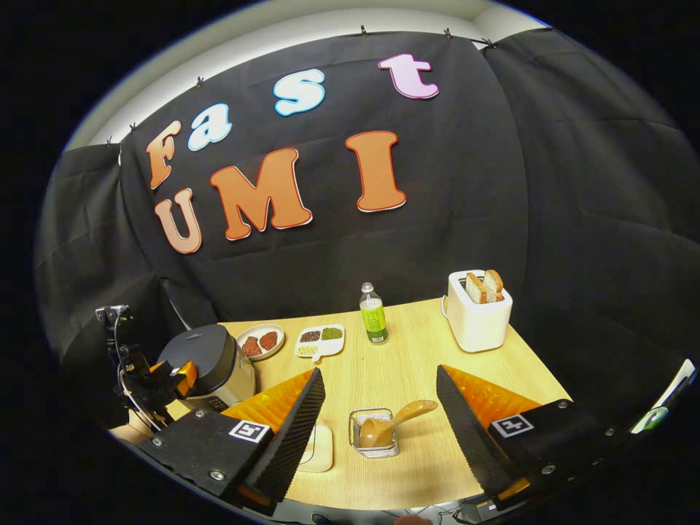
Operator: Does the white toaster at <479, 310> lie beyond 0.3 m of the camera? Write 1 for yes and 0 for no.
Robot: 1
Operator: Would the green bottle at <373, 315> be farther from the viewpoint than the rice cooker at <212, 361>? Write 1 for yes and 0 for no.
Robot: 1
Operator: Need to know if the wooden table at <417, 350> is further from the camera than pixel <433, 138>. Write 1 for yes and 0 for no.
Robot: 0
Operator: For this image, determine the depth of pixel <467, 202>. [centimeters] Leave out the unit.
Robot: 75
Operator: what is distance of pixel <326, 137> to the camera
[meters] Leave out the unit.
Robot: 0.71
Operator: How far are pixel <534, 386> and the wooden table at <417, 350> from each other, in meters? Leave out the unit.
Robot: 0.33
